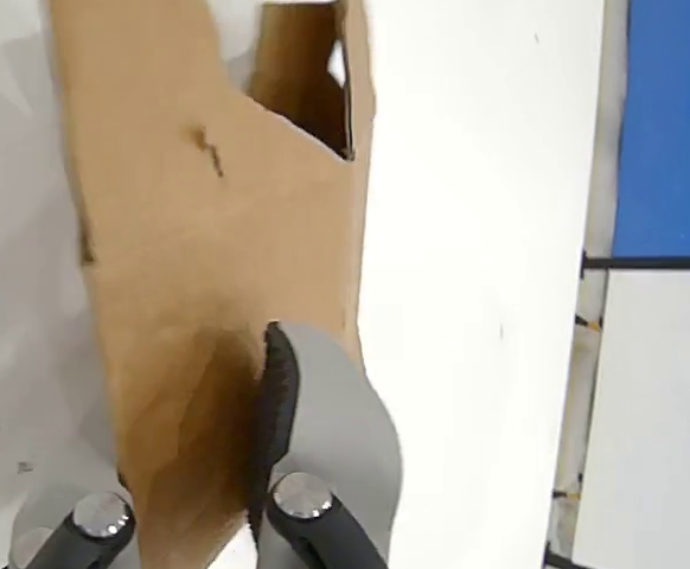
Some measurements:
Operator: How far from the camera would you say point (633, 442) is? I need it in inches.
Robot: 110.7 inches
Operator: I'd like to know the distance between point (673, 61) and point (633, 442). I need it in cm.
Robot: 169.4 centimeters
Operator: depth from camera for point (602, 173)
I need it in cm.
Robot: 292.8 centimeters
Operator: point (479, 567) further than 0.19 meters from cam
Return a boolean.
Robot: True
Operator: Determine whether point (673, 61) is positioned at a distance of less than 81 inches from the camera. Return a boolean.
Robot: False
